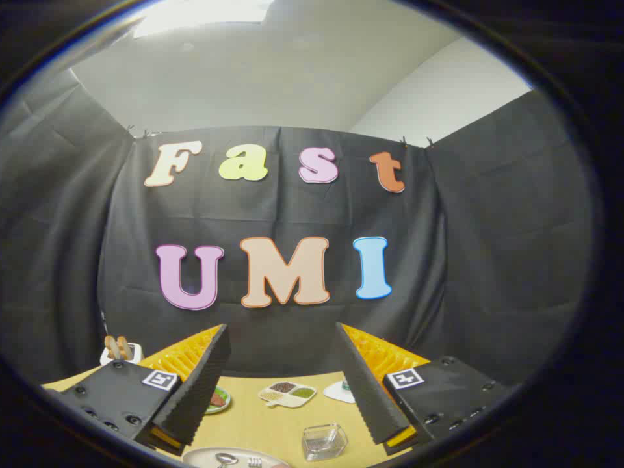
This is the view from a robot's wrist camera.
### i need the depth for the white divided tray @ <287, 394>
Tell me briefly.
Close to 499 millimeters.

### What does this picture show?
It shows a gripper's view of a table set with dishes and cutlery in front of a black curtain with colorful letters spelling "Fast UMI".

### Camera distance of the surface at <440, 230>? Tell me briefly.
It's 917 millimeters away.

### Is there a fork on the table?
Yes, there is.

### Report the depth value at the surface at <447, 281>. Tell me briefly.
Looks like 860 millimeters.

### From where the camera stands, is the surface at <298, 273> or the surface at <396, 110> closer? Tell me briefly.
The surface at <298, 273>.

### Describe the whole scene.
Two black and yellow gripper fingers reach over a light wooden table holding dishes of food, a clear container and some cutlery on a plate. Behind the table, dark cloth hangs as a backdrop with large colorful letters on it. The view is rounded with dark edges, as if seen through a fisheye lens.

